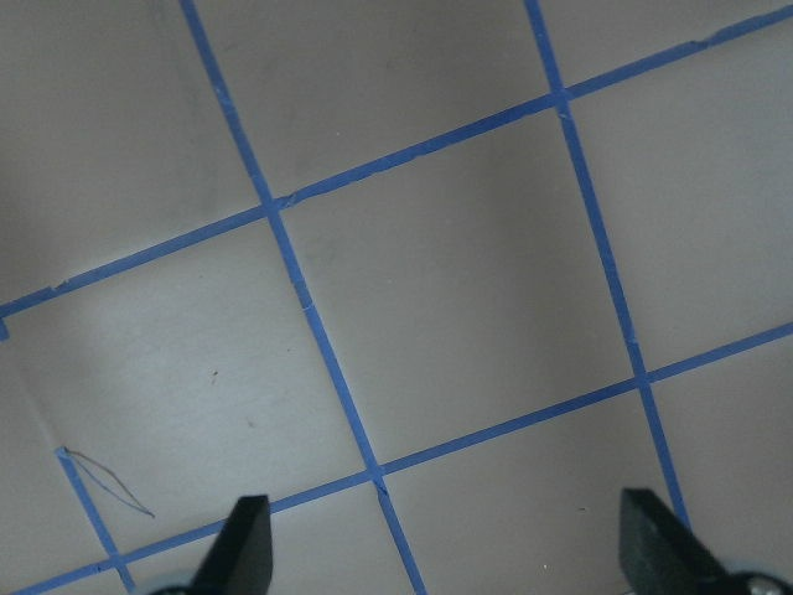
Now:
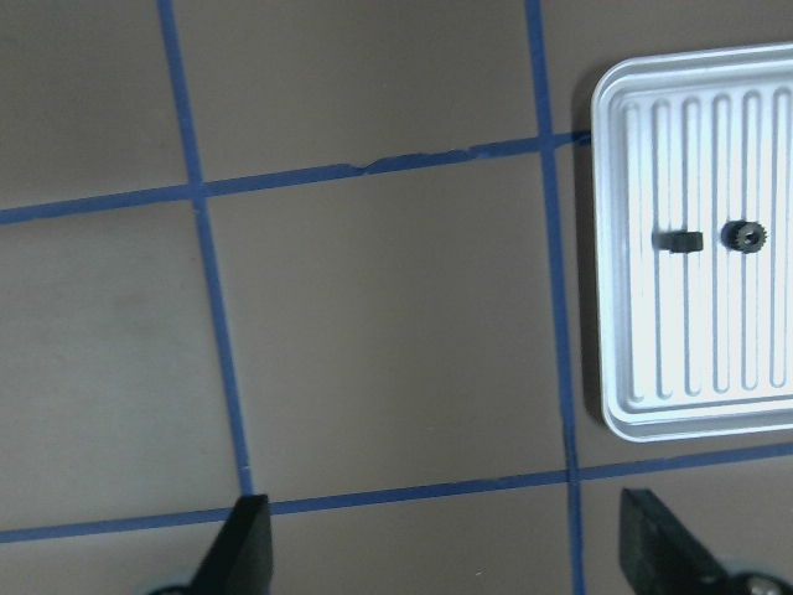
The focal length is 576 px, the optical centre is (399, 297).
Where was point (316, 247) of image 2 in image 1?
[671, 125]
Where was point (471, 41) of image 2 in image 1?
out of view
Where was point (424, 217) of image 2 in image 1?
[763, 75]
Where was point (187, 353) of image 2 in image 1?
[566, 250]
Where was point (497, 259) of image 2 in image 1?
out of view
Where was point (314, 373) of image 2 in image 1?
[682, 242]
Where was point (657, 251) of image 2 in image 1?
out of view
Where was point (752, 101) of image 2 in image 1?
out of view
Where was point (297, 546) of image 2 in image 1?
[685, 404]
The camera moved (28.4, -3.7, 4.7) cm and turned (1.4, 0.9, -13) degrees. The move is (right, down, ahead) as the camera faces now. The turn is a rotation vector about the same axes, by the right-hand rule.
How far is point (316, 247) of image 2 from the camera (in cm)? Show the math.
Match in image 1: (671, 125)
Lens distortion: small
Corrected for the turn = (671, 125) rotated by (-1.4, -0.9, 13) degrees = (688, 205)
Parallax in x = 688 - 316 = 372 px
Pixels from centre = 688 - 399 = 289 px
Depth = (focal length × move right - pixels from centre × move ahead) / parallax = (576 × 28.4 - 289 × 4.7) / 372 = (16358.4 - 1358.3) / 372 = 15000.1 / 372 = 40.3 cm
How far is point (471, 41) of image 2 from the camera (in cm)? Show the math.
Match in image 1: out of view, so can't triangulate
Depth by eye ≈ 37.8 cm
